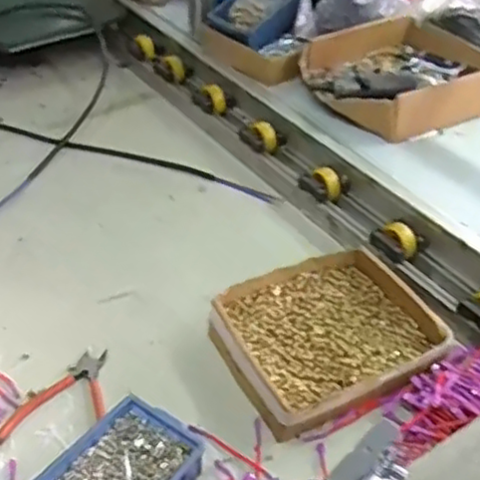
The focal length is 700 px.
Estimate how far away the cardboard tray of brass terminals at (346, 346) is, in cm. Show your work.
Opposite edges: (237, 385), (405, 284)
True size ≈ 21.6 cm
Apparent size = √((405 - 237)² + (385 - 284)²) = 196 px
Distance from the camera = focal length × true size / apparent size = 700 × 21.6 / 196 = 77.1 cm
